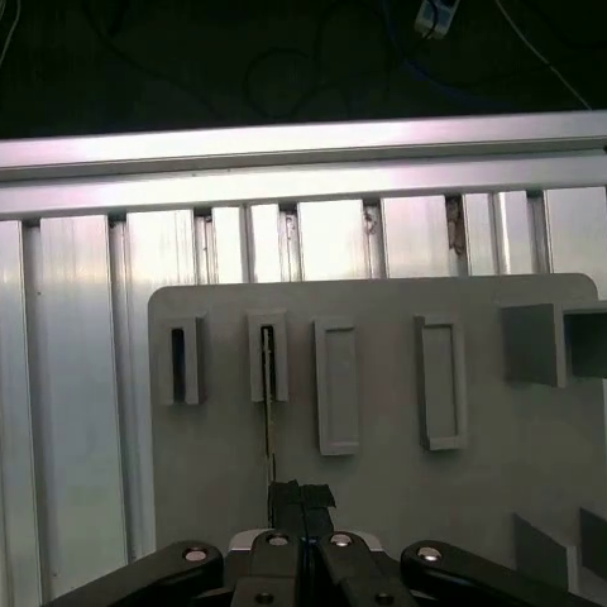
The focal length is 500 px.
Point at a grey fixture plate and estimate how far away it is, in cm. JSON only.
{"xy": [395, 507], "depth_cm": 22.4}
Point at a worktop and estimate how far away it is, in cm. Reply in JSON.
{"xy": [17, 419], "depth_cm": 22.7}
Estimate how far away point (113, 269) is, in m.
0.233
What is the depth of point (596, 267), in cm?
23.8
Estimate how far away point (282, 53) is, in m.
1.077
